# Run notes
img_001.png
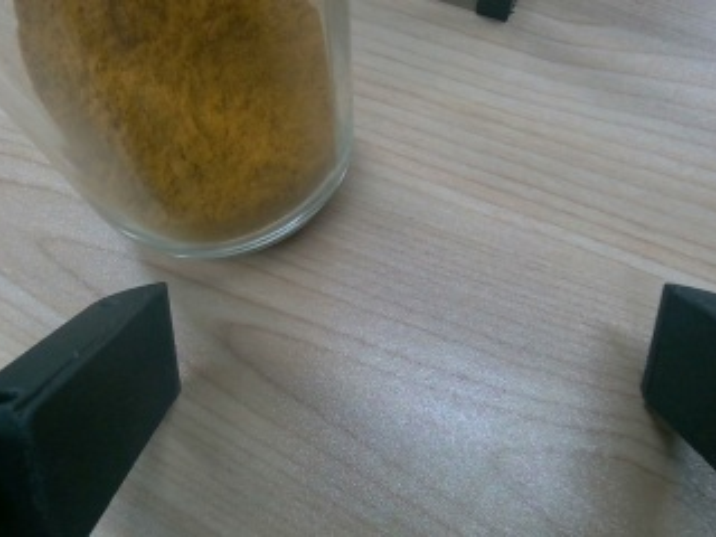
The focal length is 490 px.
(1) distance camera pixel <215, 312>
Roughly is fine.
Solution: It's roughly 7 cm from the lens.
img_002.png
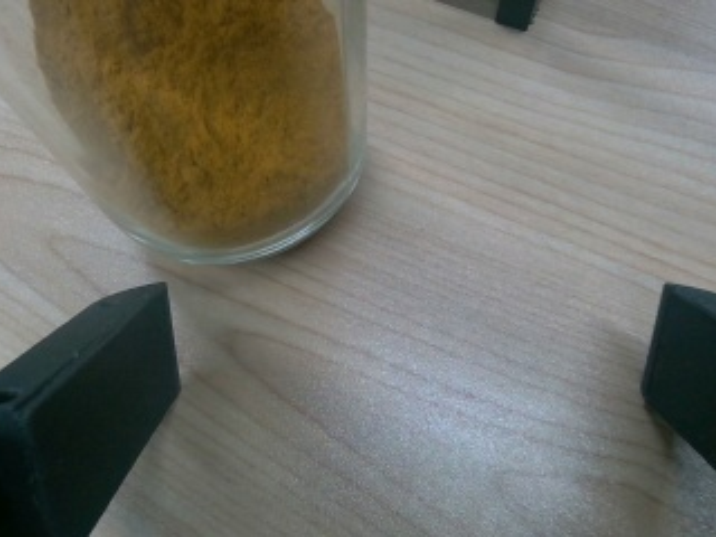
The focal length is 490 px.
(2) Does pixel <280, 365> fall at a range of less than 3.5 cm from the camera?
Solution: no
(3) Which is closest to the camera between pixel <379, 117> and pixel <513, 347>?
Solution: Pixel <513, 347>, it seems.
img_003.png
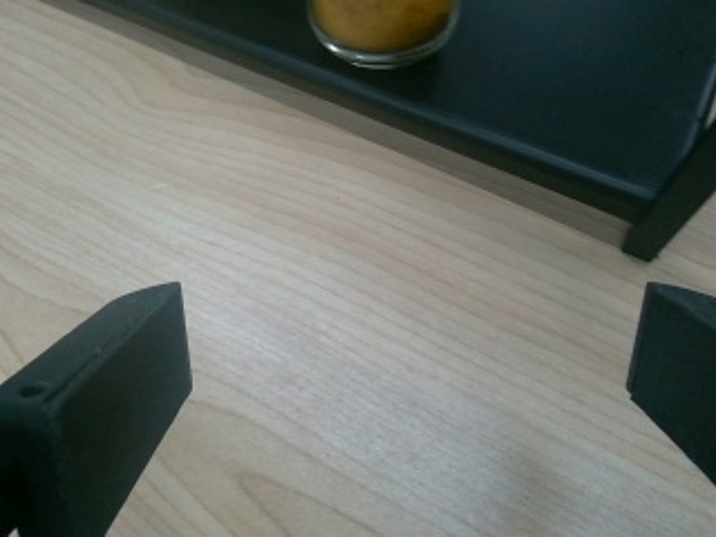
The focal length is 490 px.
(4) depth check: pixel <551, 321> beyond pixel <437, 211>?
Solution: no
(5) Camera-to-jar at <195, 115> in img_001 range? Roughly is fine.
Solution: The jar at <195, 115> in img_001 sits about 5 cm away.
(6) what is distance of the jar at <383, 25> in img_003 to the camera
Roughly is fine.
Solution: It's roughly 17 cm from the lens.
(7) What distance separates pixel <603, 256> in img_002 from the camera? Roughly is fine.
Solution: It's roughly 7 cm from the lens.
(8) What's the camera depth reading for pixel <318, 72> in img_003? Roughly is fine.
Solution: 17 cm from the camera.
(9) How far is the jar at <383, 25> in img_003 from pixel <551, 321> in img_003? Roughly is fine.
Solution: Looks like 11 cm.
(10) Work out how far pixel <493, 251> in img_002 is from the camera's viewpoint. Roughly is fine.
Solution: It's 7 cm away.
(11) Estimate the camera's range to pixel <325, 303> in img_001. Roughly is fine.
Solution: I'd estimate 7 cm.
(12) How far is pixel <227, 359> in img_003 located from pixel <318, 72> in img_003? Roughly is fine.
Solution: About 11 cm.
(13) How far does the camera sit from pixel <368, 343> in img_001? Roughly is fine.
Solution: 6 cm from the camera.
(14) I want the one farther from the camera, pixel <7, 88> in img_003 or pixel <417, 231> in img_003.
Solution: The more distant is pixel <7, 88> in img_003.
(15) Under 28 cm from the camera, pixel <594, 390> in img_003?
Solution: yes
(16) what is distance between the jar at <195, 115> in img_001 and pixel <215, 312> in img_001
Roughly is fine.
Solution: That's roughly 3 cm.
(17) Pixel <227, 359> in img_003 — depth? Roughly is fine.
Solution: Close to 13 cm.
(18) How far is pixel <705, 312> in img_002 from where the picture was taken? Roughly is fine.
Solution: Around 4 cm.
